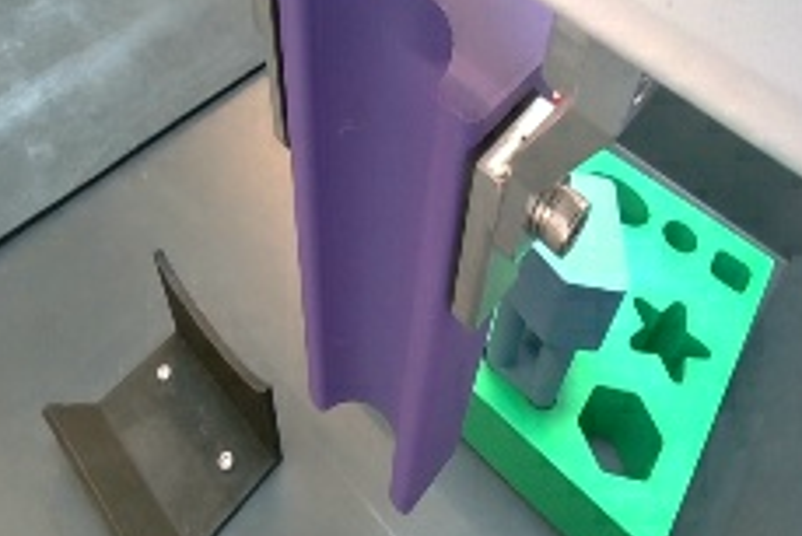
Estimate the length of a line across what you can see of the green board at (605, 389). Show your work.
Actual size ~ 23.6 cm
Edge pixels: (543, 514), (697, 207)
Size in the image = sqrt((697 - 543)**2 + (514 - 207)**2) = 343 px
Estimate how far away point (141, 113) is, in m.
0.53
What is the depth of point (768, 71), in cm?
6.0
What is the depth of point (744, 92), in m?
0.06
